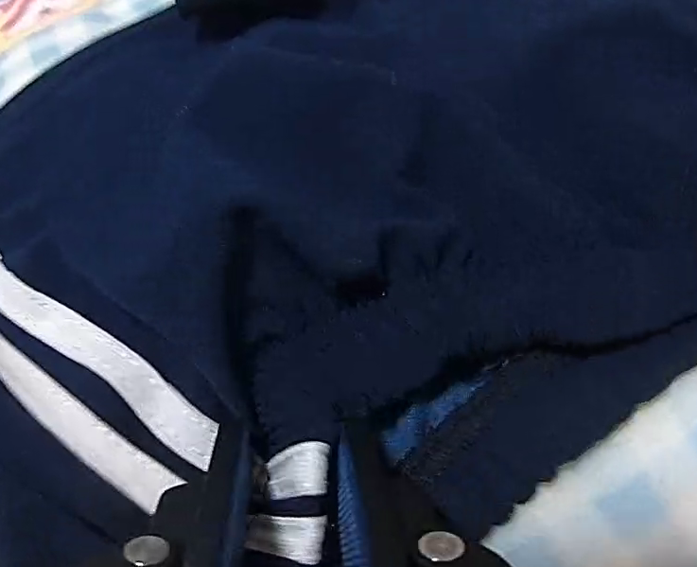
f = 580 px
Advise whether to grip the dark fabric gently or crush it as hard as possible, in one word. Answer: Gently
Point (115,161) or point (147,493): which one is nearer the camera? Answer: point (147,493)
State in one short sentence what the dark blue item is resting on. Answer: The dark blue garment is on a light blue and white checked cloth.
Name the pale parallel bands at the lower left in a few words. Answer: White stripes on the fabric
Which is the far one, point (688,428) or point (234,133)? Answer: point (234,133)
